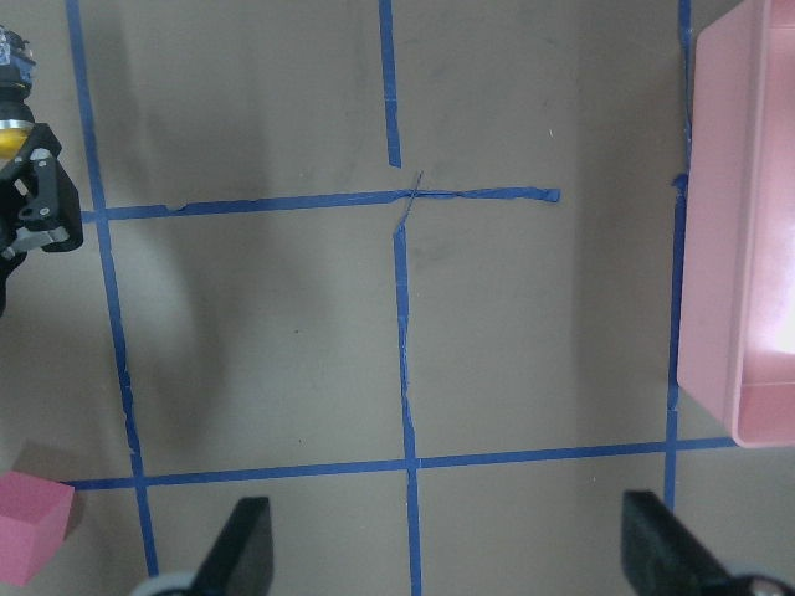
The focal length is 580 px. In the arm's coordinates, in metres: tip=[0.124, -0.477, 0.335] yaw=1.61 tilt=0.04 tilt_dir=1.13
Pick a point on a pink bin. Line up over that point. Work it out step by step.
Pink bin: at (738, 292)
Where the gripper would land: (405, 321)
Error right in the picture ≈ 0.229 m
Error up in the picture ≈ 0.027 m
Picture right, in the arm's axes = (cos(yaw), sin(yaw)) = (cos(1.61), sin(1.61)) = (-0.039, 0.999)
Picture up, in the arm's axes = (-sin(yaw), cos(yaw)) = (-0.999, -0.039)
Move = error right × picture right + error up × picture up = 0.229 × (-0.039, 0.999) + 0.027 × (-0.999, -0.039) = (-0.036, 0.228) m
Goal = tip + move = (0.124, -0.477) + (-0.036, 0.228) = (0.088, -0.249) m
Length of the move = √((-0.036)² + 0.228²) = 0.231 m
Lined up already (within 0.02 m)? 0.231 ≥ 0.02, so no
